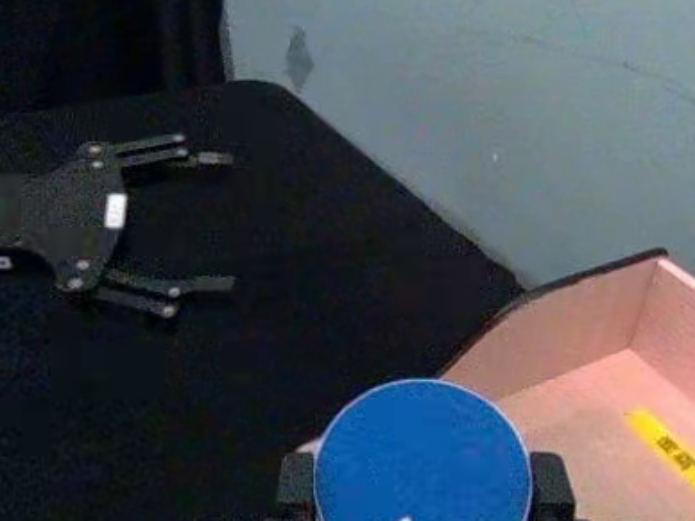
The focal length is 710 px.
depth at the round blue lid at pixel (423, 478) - 0.149 m
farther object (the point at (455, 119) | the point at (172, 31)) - the point at (172, 31)
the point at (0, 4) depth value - 0.814 m
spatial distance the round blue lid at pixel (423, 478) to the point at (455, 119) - 0.441 m
